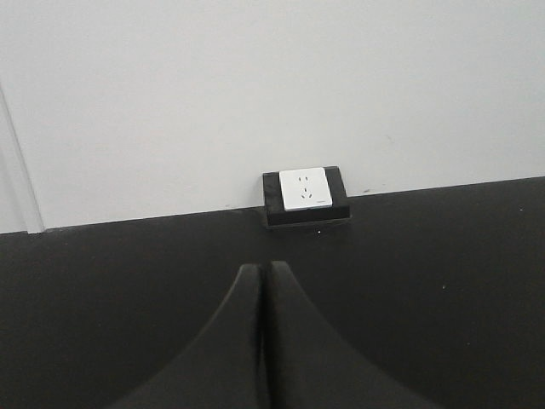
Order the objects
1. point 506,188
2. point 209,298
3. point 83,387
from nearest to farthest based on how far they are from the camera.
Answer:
point 83,387
point 209,298
point 506,188

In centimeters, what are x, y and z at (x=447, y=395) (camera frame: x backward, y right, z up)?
(-39.0, 17.1, -19.3)

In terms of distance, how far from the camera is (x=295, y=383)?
0.209ft

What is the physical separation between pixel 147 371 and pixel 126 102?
0.457 metres

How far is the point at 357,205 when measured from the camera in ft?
2.578

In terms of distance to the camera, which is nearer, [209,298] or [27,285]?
[209,298]

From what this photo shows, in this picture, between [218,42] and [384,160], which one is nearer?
[218,42]

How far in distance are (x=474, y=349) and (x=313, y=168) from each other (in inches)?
17.10

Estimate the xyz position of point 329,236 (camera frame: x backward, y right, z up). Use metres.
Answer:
(-0.687, 0.110, -0.082)

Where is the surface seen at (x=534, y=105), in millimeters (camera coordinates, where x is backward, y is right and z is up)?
(-783, 505, 151)

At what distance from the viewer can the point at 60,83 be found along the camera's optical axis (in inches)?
27.97

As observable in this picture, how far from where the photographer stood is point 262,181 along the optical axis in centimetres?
77.9

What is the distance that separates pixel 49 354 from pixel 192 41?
0.500 m

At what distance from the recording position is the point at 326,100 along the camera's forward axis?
75.4 centimetres

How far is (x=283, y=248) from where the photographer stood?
0.664 m

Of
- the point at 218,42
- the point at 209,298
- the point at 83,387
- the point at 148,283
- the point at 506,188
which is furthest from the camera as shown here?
the point at 506,188

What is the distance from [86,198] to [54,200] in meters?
0.057

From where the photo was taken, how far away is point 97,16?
2.216 feet

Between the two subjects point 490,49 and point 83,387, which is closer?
point 83,387

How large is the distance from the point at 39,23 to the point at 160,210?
0.371 metres

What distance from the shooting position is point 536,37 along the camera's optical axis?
73.4cm

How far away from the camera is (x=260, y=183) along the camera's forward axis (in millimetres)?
808

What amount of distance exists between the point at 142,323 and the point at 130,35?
454 mm
